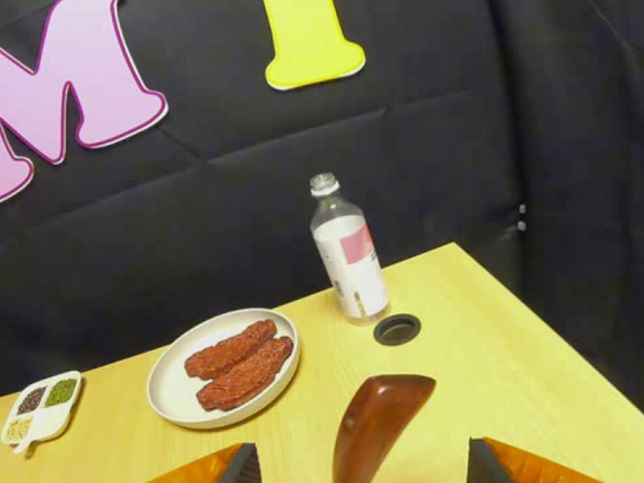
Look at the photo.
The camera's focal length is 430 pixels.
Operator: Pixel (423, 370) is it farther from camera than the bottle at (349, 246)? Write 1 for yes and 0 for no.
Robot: 0
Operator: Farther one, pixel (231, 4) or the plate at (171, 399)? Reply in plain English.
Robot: It would be pixel (231, 4).
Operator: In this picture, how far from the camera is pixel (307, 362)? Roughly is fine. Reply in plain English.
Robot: 47 cm from the camera.
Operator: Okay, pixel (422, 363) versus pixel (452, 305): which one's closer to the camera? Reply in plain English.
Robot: Pixel (422, 363) is in front.
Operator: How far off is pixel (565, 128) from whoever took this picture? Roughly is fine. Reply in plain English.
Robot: About 64 cm.
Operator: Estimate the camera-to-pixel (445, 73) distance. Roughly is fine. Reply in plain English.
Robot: Approximately 68 cm.
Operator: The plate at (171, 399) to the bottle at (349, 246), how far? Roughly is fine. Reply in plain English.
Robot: My estimate is 30 cm.
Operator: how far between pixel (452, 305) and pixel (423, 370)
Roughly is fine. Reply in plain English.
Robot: Roughly 12 cm in a straight line.
